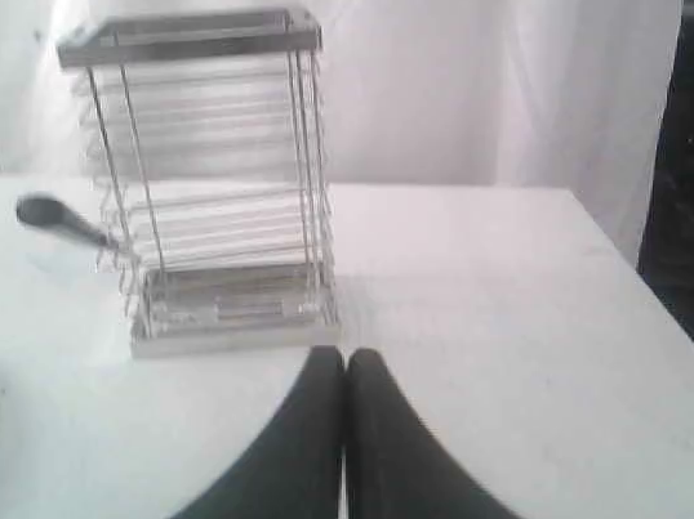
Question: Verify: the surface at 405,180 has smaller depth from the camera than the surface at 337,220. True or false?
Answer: false

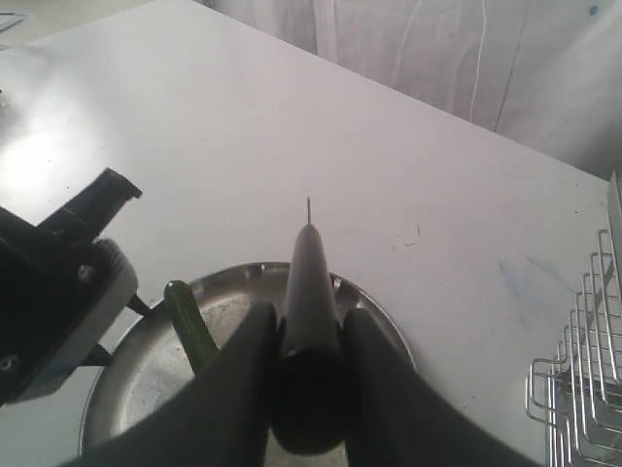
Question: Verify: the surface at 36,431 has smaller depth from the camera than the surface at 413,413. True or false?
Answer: false

